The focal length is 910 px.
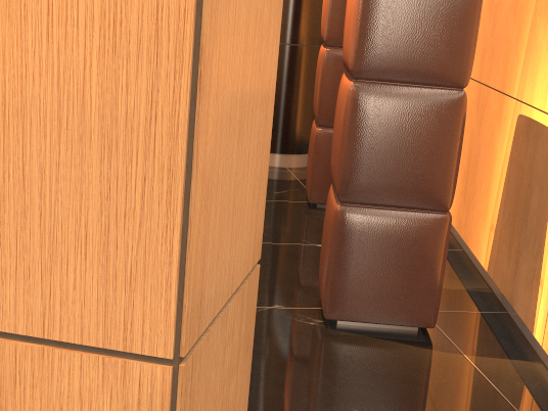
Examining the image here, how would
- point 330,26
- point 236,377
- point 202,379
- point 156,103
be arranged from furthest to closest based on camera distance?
point 330,26 > point 236,377 > point 202,379 > point 156,103

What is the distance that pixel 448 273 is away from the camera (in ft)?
15.1

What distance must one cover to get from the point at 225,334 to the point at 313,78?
19.4 feet

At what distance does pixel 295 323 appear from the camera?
3.72 metres

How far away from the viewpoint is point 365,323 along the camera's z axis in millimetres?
3754

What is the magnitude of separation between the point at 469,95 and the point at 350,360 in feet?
7.17

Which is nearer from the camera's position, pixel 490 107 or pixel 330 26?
pixel 490 107

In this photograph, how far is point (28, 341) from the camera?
3.17ft

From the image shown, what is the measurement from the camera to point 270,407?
2.95 m

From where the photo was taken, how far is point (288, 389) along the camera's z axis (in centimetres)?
309

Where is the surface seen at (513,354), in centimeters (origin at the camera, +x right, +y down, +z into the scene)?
(95, 59, 360)

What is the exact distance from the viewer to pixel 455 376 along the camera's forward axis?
333cm

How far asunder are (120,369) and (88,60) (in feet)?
1.05

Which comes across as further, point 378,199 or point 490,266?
point 490,266

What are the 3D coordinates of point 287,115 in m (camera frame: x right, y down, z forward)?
(0.10, -0.69, 6.90)

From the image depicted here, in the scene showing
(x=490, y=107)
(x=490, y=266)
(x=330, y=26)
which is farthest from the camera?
(x=330, y=26)

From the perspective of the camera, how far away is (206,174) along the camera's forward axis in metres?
0.93

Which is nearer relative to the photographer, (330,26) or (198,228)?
(198,228)

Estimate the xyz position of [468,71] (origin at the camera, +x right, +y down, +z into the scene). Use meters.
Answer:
(0.74, -0.51, 3.45)

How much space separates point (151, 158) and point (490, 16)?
4.13 meters

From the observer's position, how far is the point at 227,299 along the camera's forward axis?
1121 millimetres

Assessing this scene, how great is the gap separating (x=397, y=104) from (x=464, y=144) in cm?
169

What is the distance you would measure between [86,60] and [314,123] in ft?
16.5
